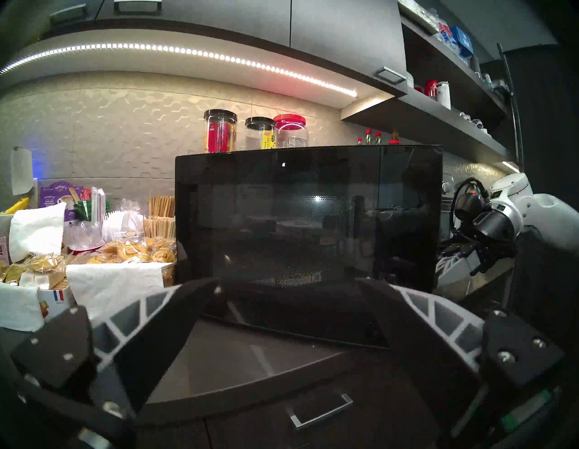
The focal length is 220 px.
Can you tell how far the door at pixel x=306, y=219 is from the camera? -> 320 millimetres.
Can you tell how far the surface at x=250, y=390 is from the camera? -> 261 millimetres.
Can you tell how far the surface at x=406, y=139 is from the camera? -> 1224 millimetres.
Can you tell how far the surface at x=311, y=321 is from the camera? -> 333 millimetres.
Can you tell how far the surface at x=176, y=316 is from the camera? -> 86 millimetres.
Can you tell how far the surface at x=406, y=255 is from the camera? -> 278 millimetres.
